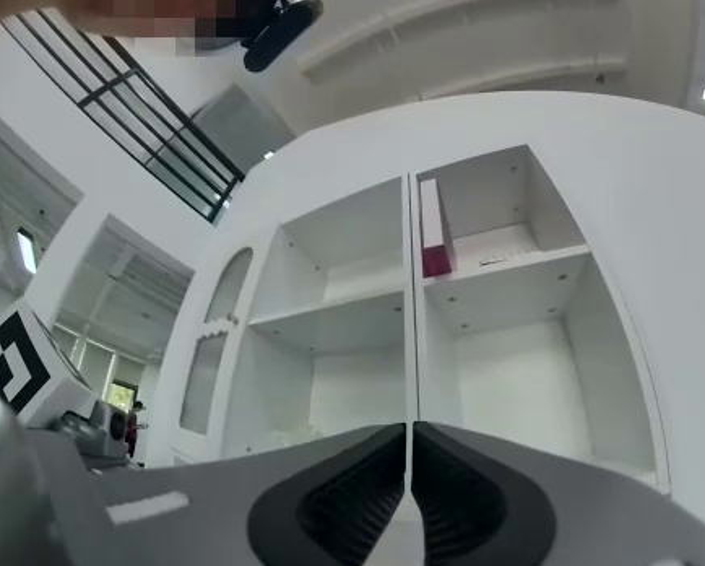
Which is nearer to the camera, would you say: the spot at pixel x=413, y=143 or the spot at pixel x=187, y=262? The spot at pixel x=413, y=143, it seems.
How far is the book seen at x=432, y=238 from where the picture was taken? About 325mm from the camera.
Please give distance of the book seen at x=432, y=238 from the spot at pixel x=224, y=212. 2425mm or so.
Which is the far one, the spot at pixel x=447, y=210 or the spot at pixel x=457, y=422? The spot at pixel x=447, y=210 is further away.
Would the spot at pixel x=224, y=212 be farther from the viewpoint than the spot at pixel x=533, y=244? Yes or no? Yes
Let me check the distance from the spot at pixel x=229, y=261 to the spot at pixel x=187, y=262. About 1404mm apart.
